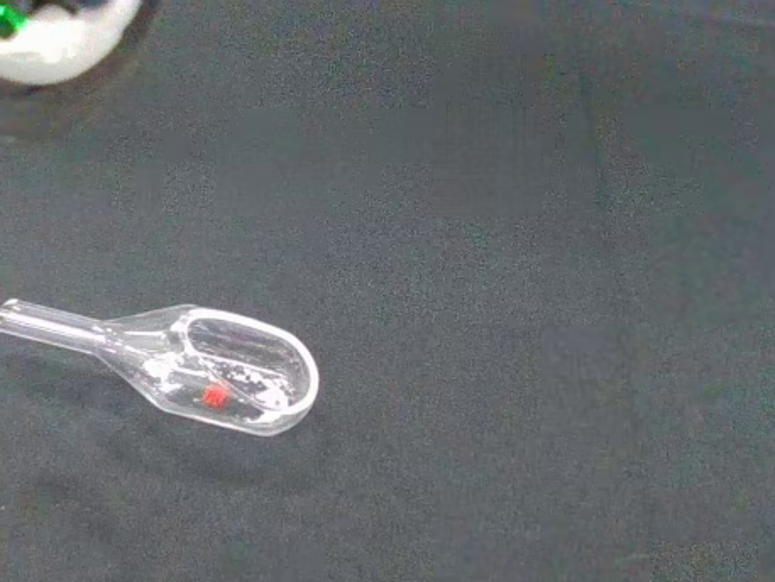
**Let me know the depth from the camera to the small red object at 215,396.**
13.3 inches

